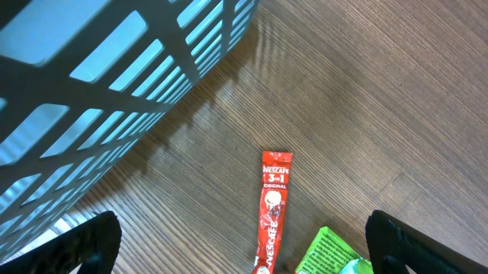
1. Please estimate the fingertips' distance from the packet @ (277, 160). Tell me briefly.
Approximately 7.6 in.
